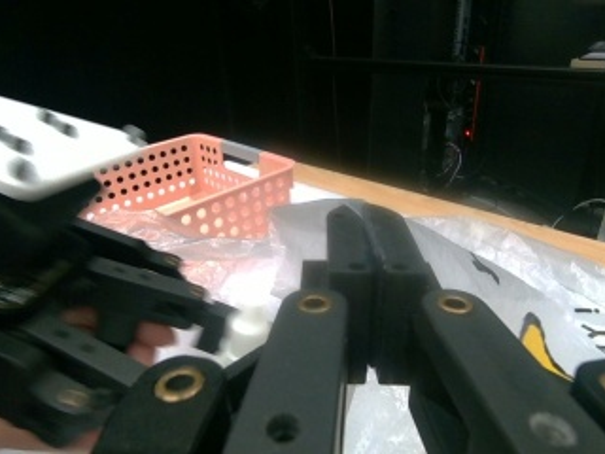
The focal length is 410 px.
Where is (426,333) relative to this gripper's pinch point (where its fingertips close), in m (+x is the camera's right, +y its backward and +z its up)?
(0.005, 0.044, -0.011)

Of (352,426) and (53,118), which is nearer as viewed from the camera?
(53,118)

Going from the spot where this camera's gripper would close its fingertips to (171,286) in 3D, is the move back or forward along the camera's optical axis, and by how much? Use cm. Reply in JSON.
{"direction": "forward", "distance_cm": 7.1}

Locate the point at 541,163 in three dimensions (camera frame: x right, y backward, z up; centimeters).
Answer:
(102.9, -169.8, 27.3)

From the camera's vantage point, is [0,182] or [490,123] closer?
[0,182]

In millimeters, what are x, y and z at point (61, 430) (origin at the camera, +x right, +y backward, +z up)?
(-70, -123, -59)

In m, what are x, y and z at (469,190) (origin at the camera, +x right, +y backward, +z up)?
(0.831, -1.986, 0.183)

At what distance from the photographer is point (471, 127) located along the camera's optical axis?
1.951 meters

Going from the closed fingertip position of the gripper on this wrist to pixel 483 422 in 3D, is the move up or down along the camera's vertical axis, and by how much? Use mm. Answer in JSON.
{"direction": "down", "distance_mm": 18}

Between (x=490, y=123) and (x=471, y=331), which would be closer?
(x=471, y=331)

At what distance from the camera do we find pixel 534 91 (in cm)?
166.2

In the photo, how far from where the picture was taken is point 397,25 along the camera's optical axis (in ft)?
4.565

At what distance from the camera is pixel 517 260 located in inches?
14.26

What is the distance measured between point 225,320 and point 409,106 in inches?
60.82

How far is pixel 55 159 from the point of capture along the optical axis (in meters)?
0.124

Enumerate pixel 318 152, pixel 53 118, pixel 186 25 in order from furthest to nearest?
1. pixel 318 152
2. pixel 186 25
3. pixel 53 118

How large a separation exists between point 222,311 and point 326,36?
4.827ft

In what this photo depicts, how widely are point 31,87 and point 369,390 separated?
1.097 meters

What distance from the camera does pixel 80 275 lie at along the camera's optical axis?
169 millimetres

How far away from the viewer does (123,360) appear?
5.55 inches

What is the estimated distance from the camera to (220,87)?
1422 mm

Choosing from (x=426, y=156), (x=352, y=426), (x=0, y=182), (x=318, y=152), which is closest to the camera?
(x=0, y=182)

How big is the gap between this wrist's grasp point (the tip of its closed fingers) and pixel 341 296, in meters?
0.040

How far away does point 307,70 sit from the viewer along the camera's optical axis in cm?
146.9

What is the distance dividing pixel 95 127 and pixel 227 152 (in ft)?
1.171

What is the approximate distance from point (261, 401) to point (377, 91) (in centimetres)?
147.0

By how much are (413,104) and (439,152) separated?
0.441m
